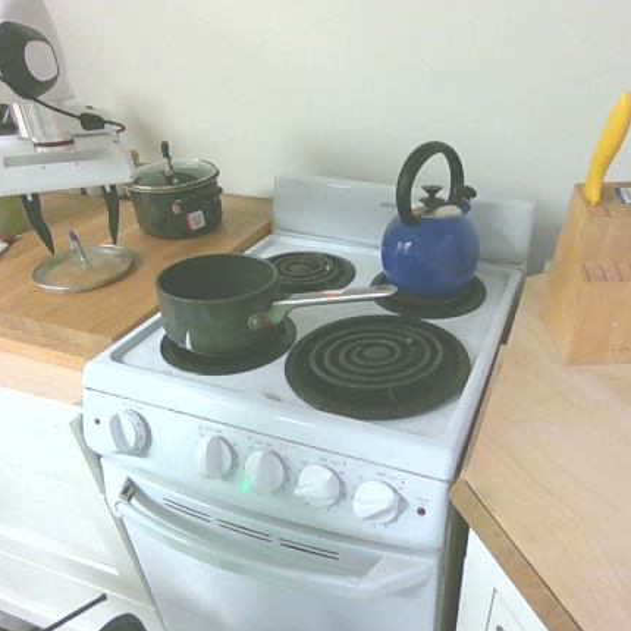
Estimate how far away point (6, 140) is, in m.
0.794
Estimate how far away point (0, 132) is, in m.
0.798
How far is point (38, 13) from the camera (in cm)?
73.3
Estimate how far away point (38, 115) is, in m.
0.771
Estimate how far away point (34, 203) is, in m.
0.845
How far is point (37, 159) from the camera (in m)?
0.817
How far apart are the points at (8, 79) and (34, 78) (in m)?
0.031
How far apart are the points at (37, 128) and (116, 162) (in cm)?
10.7
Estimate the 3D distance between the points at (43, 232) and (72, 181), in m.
0.095
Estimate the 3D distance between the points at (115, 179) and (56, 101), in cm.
12.4
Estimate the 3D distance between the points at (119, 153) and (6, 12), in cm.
20.6
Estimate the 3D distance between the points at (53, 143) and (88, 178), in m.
0.063
